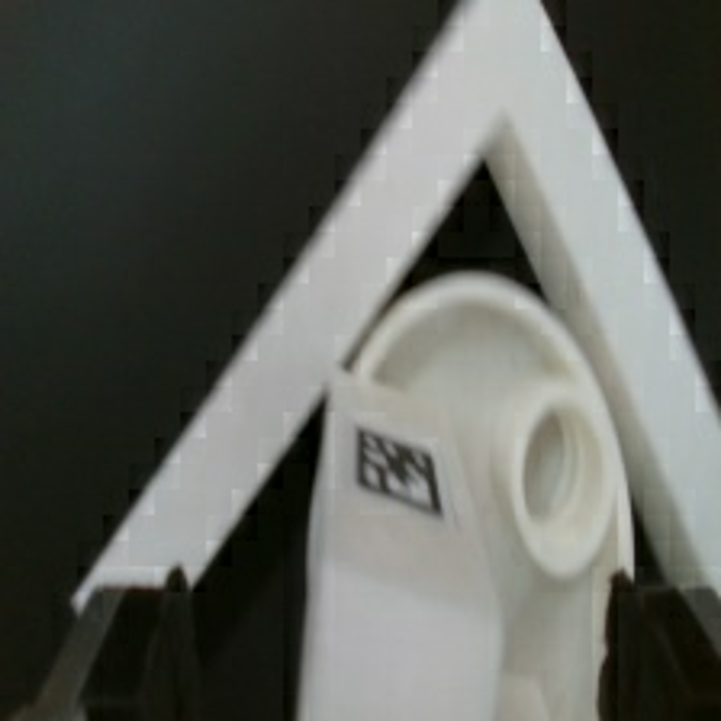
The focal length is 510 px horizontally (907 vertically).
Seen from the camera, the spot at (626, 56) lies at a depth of 8 in.
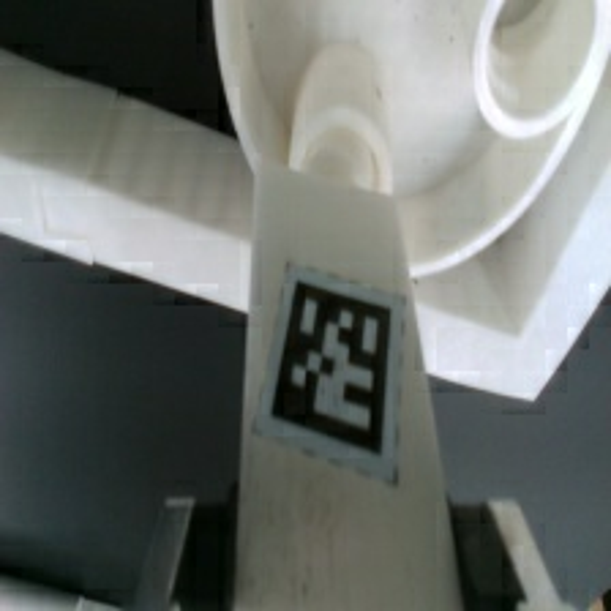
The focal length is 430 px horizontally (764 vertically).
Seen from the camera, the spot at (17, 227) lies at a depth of 6 in.
